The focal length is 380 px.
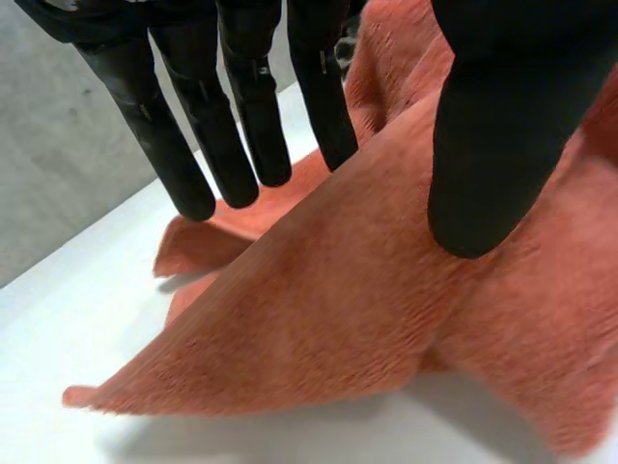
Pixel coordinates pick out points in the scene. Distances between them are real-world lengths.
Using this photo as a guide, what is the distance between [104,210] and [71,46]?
250 millimetres

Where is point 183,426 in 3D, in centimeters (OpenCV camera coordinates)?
(-6.3, 9.6, 18.8)

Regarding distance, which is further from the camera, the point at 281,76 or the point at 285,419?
the point at 281,76

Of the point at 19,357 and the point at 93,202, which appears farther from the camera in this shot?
the point at 93,202

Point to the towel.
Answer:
(319,320)

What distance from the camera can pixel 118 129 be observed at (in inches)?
24.58

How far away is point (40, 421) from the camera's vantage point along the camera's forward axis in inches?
9.29

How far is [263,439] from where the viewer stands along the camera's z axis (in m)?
0.166

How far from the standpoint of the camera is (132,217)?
20.84 inches

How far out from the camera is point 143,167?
2.163 ft

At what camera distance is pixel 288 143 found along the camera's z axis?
1.652 ft

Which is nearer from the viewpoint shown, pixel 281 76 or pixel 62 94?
pixel 62 94

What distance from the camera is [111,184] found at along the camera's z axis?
24.44 inches

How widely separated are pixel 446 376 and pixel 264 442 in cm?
8.4

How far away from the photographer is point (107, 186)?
61.6cm

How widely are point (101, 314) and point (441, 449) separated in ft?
0.951

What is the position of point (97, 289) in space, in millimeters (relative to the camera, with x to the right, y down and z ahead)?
(-209, 53, 370)

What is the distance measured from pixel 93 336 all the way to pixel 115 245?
0.620 feet
